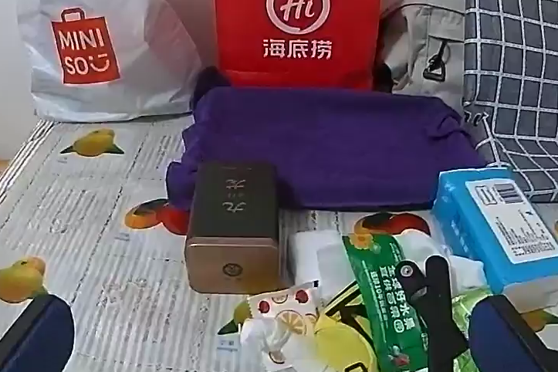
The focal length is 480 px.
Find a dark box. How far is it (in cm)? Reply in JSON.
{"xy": [235, 238], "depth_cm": 39.2}
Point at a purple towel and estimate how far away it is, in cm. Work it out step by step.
Position in the image: (327, 153)
Endpoints: (183, 142), (476, 143)
Span in pixels = √((476 − 183)² + (143 − 142)²) = 293 px
Real span ≈ 37.0 cm
Depth = focal length × real span ÷ span in pixels = 480 × 37.0 ÷ 293 = 60.6 cm
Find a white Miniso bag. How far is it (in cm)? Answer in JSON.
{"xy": [96, 29], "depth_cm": 54.0}
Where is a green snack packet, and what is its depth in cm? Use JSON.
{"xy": [385, 299], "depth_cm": 36.7}
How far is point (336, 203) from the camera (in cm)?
50.3
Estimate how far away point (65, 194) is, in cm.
52.4
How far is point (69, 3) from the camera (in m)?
0.522
